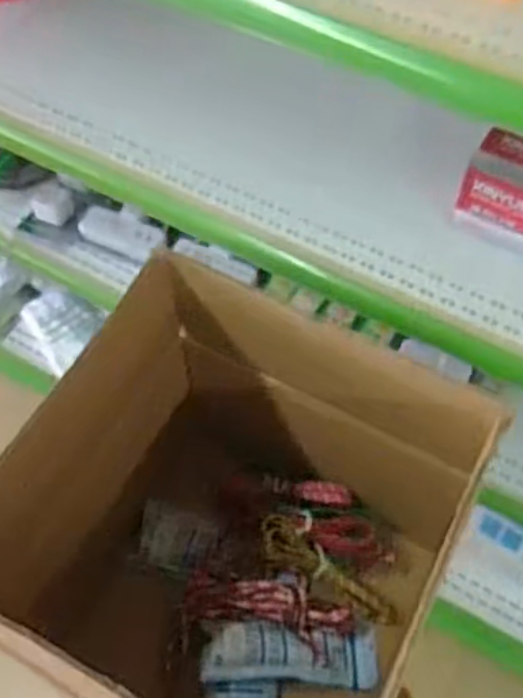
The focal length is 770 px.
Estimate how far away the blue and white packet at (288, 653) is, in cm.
102.3
